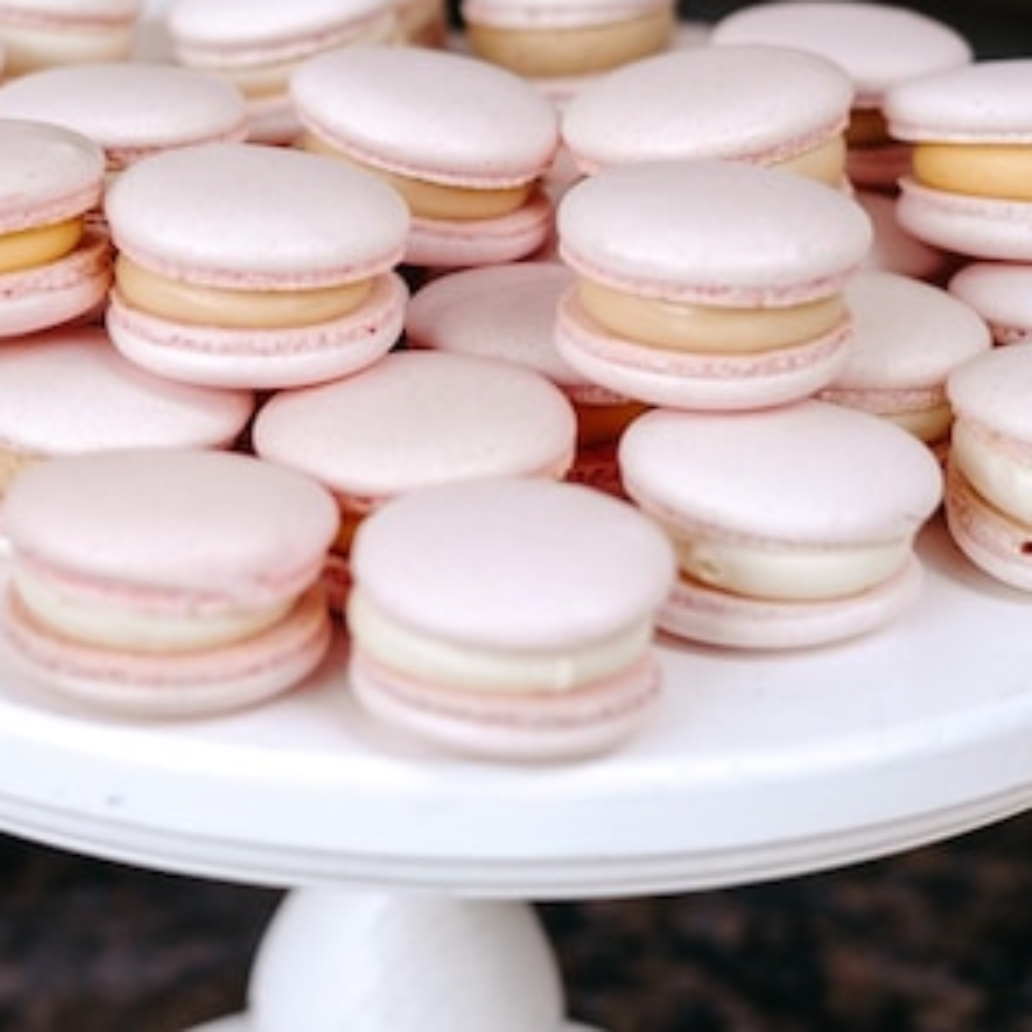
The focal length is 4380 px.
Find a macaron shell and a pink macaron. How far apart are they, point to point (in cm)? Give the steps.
Macaron shell: at (173, 666), depth ≈ 65.1 cm
Pink macaron: at (166, 578), depth ≈ 64.9 cm
Difference across the image ≈ 1.3 cm
Depth difference = 65.1 - 64.9 = 0.2 cm
Distance = sqrt(difference across the image^2 + depth difference^2) = sqrt(1.3^2 + 0.2^2) = 1.3 cm
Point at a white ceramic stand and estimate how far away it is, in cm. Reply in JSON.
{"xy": [397, 802], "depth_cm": 63.8}
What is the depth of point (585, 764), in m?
0.64
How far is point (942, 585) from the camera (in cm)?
69.9
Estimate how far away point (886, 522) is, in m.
0.67
